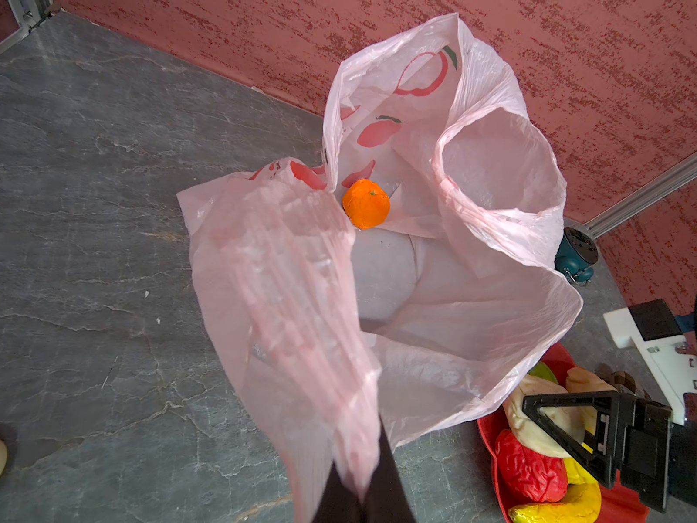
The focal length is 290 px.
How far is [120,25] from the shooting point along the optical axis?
467mm

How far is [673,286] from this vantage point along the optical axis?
2.006 ft

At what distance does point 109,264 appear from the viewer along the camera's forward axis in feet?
0.979

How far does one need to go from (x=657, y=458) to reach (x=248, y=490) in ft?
1.035

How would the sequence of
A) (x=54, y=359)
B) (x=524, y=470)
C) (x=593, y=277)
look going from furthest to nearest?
(x=593, y=277) → (x=524, y=470) → (x=54, y=359)

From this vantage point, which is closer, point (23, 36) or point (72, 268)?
point (72, 268)

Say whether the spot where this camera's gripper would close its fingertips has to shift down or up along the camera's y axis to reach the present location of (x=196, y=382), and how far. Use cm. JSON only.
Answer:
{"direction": "down", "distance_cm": 5.3}

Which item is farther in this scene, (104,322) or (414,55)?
(104,322)

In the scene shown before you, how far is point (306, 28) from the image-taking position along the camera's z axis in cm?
45.3

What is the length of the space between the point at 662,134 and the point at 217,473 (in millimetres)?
902

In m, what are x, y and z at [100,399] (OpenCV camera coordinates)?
(-0.200, 0.105, 0.249)

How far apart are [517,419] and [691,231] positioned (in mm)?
675

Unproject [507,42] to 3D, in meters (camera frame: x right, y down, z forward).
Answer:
(0.251, -0.322, 0.448)

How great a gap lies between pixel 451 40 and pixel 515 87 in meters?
0.061

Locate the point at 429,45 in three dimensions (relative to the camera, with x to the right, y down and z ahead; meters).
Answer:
(0.060, -0.148, 0.213)

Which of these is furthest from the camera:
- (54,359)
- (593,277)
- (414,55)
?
(593,277)

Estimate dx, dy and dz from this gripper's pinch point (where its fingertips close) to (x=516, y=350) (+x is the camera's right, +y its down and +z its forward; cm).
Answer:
(11.1, 0.6, 10.1)

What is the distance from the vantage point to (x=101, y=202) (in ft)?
1.061

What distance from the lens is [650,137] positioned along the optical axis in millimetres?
568

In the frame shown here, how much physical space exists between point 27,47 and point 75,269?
1.011 ft

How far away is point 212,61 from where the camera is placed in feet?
1.635

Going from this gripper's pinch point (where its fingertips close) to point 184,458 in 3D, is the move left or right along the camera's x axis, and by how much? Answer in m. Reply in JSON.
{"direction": "left", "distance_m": 0.137}

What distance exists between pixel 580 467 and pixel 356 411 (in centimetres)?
38.8

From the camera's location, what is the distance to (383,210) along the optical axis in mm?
358

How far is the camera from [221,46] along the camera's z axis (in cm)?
48.3

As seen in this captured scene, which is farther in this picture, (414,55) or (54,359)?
(54,359)

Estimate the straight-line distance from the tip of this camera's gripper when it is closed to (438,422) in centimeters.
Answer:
11.8
